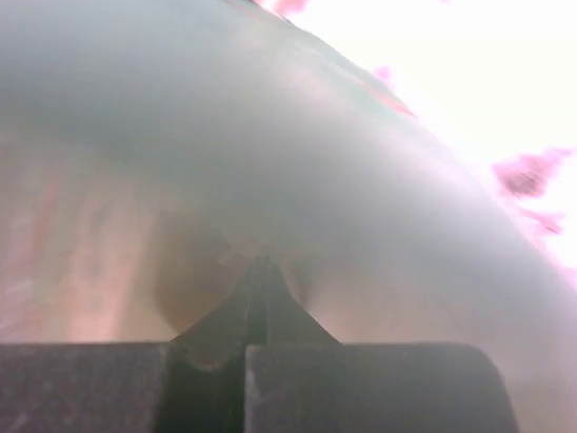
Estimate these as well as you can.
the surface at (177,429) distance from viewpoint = 3.9 cm
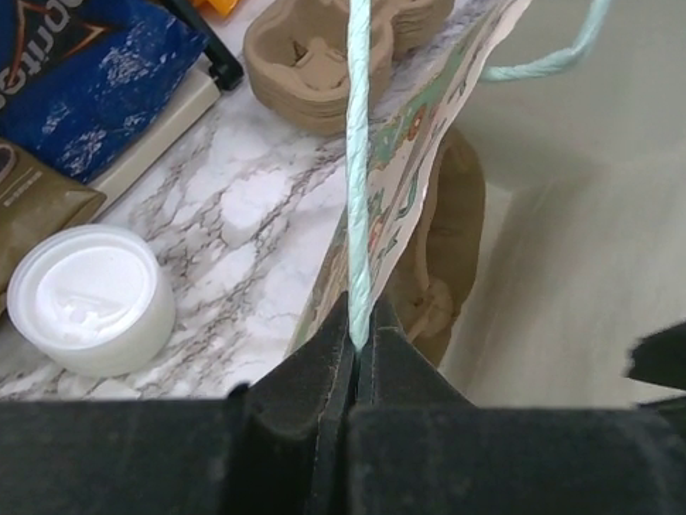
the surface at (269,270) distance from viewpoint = 45.4 cm
